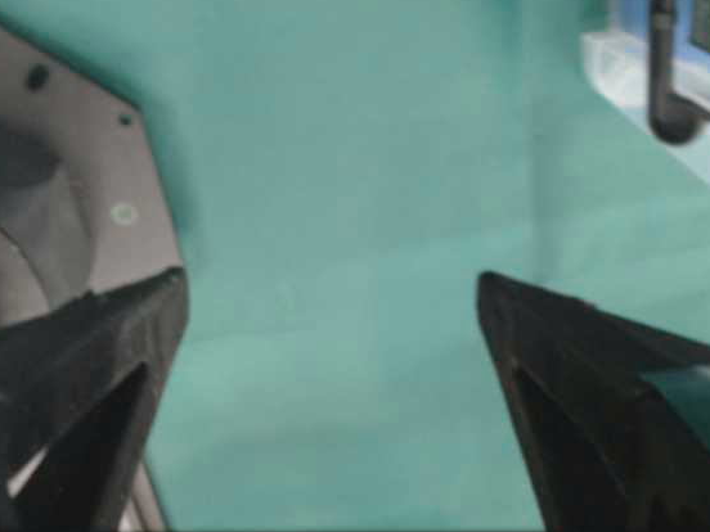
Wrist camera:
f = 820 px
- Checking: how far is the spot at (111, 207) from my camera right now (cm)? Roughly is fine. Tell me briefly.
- Roughly 39 cm.
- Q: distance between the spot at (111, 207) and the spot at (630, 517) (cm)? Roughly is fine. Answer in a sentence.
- I'd say 33 cm.
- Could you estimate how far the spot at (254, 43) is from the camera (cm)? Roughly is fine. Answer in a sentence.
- That's 38 cm.
